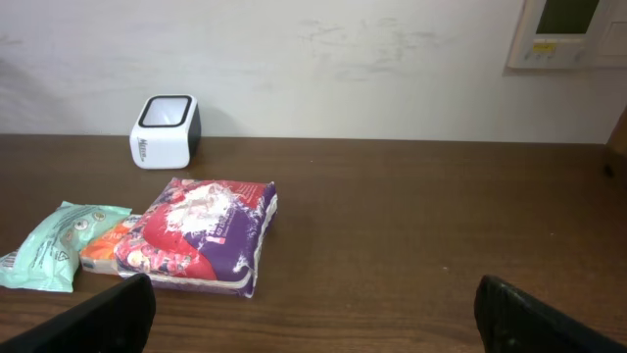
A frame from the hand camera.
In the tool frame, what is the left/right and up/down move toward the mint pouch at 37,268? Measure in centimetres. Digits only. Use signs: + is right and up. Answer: (-24.3, -12.0)
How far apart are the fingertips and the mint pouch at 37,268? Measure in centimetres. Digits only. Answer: 30.8
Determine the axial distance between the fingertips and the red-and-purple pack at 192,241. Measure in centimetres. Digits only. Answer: 15.5
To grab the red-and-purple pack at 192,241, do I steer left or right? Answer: left
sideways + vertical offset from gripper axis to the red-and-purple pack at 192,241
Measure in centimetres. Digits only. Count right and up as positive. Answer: (-10.4, -9.6)
